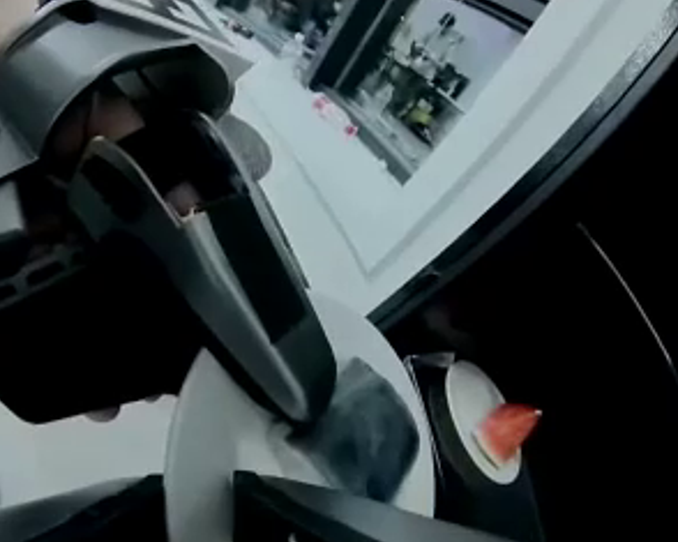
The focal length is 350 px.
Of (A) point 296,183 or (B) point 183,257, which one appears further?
(A) point 296,183

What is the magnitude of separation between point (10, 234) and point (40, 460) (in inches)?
23.67

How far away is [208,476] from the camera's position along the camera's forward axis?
8.0 centimetres

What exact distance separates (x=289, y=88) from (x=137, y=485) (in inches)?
61.32

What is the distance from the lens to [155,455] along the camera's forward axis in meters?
0.53

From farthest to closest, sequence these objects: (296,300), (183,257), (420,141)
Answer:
(420,141)
(296,300)
(183,257)

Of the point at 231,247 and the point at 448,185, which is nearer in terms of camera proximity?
the point at 231,247

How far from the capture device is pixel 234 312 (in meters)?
0.11

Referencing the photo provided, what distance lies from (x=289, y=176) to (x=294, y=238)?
216mm

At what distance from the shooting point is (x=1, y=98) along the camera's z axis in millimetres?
69

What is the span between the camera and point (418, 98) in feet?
4.27

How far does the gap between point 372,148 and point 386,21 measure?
61.8cm

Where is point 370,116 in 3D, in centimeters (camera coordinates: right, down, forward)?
(15.1, -62.7, 145.3)

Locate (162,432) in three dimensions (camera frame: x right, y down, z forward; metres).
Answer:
(-0.320, 0.315, 0.562)

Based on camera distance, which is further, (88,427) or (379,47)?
(379,47)

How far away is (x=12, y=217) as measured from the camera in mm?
69

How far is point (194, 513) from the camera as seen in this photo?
72 mm

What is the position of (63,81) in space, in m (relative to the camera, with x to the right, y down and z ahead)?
(-0.074, -0.060, 0.074)

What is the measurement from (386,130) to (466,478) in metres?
1.28

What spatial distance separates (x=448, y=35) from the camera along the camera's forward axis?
1196 mm

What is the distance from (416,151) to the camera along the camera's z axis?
1.28 metres

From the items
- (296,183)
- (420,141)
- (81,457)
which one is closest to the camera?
(81,457)

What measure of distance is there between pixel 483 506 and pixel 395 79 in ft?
4.70
